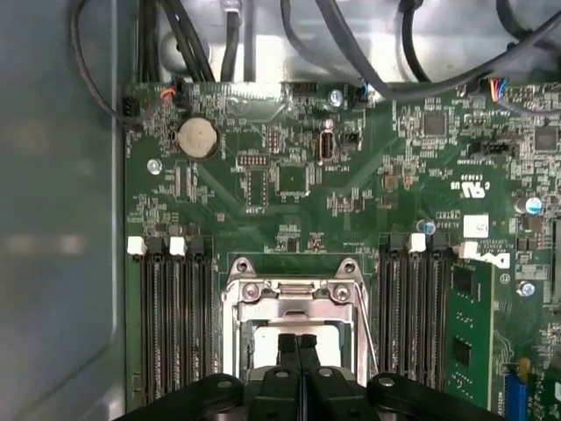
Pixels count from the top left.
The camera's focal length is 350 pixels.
The lowered cpu cover located at [294, 303] lies at roughly 0.176 m from the camera.
The spot at pixel [201, 177] and the lowered cpu cover located at [294, 303] are 0.080 m apart.
The estimated depth of the spot at pixel [201, 177] from the camera is 0.182 m.
Going straight from the spot at pixel [398, 61] to the spot at pixel [379, 233] covers 0.096 m.
